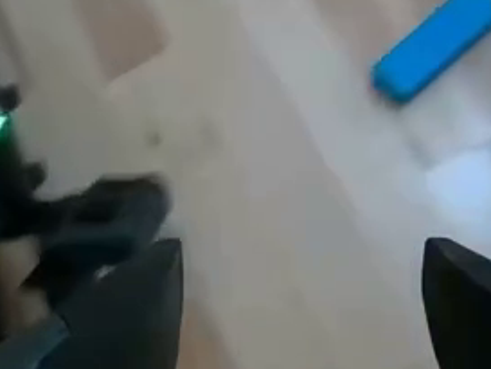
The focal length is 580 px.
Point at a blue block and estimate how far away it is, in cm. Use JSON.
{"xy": [466, 17], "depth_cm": 30.8}
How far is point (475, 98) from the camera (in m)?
0.312
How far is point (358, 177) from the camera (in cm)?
31.6
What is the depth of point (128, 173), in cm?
34.6
